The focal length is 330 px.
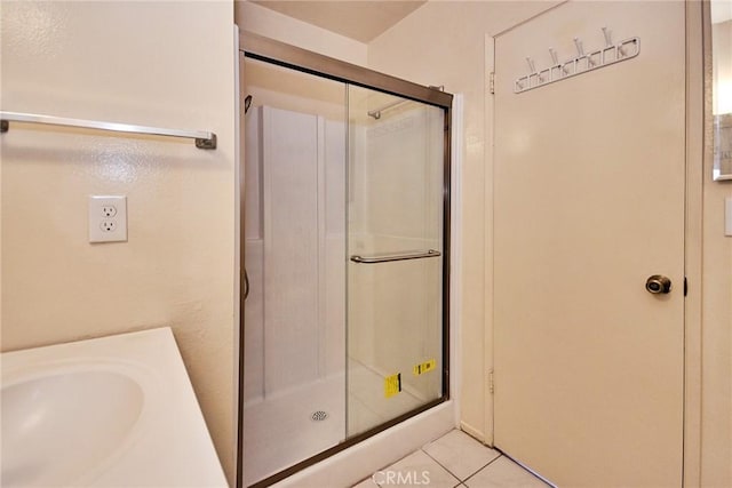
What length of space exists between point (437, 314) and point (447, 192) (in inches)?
27.2

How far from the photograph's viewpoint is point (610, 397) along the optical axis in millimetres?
1267

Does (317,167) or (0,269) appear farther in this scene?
(317,167)

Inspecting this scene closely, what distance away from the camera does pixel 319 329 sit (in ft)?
7.27

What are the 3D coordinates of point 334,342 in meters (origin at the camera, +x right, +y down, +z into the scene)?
(-0.22, 0.67, 2.28)

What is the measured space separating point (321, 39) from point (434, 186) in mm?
1283

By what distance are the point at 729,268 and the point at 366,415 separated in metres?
1.49

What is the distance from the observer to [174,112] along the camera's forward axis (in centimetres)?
95

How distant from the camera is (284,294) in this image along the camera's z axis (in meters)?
2.07

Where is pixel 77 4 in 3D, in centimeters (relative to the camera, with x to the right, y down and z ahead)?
(-72, -60, 84)

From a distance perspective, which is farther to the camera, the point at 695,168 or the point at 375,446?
the point at 375,446

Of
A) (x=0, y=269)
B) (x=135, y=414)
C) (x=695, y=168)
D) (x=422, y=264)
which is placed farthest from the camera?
(x=422, y=264)

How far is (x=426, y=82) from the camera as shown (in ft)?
6.46

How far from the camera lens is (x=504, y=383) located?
5.30 feet

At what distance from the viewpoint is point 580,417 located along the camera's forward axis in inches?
53.5

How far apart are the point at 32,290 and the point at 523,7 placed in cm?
201

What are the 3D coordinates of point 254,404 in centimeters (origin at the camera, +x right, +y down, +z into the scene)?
(-65, 94, 195)

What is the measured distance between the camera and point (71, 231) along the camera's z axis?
0.85 m

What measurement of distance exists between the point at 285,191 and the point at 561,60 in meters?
1.52

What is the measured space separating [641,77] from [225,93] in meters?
1.39

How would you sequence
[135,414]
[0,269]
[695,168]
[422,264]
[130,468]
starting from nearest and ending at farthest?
[130,468], [135,414], [0,269], [695,168], [422,264]

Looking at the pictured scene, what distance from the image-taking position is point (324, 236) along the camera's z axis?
220 cm

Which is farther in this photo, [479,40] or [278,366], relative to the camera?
[278,366]
